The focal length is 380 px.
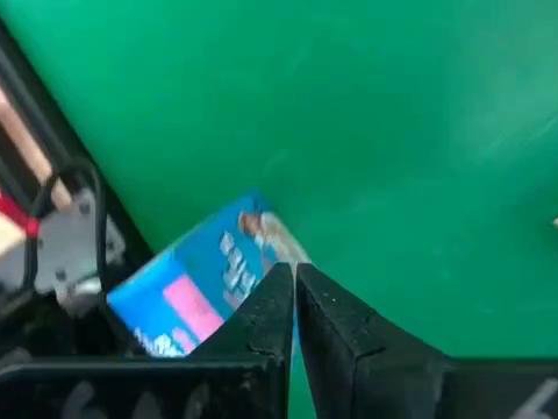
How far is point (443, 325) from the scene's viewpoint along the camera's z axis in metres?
0.251

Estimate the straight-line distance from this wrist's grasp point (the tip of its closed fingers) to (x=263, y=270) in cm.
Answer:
6.7

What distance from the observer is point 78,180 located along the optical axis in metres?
0.249

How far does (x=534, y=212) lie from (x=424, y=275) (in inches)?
2.79

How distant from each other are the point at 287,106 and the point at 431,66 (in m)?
0.083

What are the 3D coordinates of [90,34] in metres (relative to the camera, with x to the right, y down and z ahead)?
(-0.124, -0.114, 0.239)

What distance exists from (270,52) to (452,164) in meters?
0.126

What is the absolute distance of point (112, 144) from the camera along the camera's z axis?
0.839ft

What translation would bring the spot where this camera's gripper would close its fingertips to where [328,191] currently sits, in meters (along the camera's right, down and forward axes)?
(0.027, -0.031, 0.131)

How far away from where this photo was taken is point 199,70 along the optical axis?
0.234 m

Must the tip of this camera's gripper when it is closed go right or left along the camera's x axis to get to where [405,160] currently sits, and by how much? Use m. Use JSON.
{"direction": "right", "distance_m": 0.070}

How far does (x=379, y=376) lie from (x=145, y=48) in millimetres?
245

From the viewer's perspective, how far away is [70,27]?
240mm

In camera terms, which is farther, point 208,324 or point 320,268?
point 320,268

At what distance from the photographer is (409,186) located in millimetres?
232

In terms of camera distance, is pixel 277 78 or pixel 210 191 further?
pixel 210 191

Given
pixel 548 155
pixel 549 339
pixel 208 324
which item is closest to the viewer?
pixel 208 324

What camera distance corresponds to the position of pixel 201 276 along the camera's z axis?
0.128 m

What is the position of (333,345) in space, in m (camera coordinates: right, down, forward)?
(0.010, 0.024, 0.068)

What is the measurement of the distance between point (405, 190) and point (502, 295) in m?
0.090

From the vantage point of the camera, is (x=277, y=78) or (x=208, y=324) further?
(x=277, y=78)

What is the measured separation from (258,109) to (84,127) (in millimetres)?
125

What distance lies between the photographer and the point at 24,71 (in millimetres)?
237

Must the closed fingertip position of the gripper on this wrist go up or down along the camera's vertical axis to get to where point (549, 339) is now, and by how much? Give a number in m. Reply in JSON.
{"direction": "down", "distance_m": 0.061}

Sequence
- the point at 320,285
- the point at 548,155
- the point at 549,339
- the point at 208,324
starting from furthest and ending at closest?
the point at 549,339 → the point at 548,155 → the point at 208,324 → the point at 320,285

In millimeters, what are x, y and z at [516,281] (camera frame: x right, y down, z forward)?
(145, 44, 236)

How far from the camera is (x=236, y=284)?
0.147 metres
